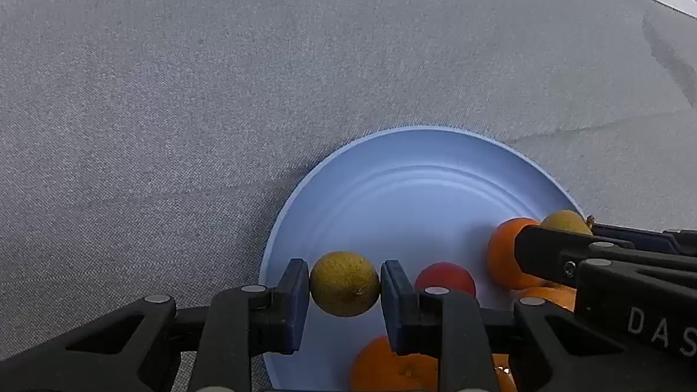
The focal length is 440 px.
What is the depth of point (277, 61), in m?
0.269
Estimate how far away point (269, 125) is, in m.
0.245
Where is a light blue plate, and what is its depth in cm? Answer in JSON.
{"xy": [360, 150], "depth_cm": 22.2}
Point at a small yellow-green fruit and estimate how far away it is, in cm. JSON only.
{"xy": [345, 283], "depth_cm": 14.4}
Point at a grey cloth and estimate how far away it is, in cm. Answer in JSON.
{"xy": [122, 123], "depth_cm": 22.1}
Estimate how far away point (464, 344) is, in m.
0.078
